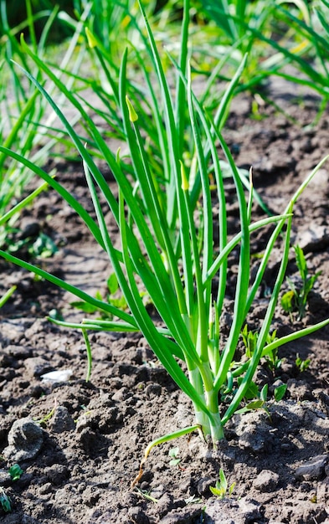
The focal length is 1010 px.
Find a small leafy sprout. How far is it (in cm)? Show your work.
Location: (299, 290)
Opposite edges: (291, 321), (301, 249)
Apparent span = sqrt((301 - 291)**2 + (321 - 249)**2) = 73 px
Real span ~ 8.5 cm
Distance = focal length * real span / apparent span = 1010 * 8.5 / 73 = 117.6 cm
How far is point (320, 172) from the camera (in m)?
1.455
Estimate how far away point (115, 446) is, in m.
1.042
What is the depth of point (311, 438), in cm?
100.3
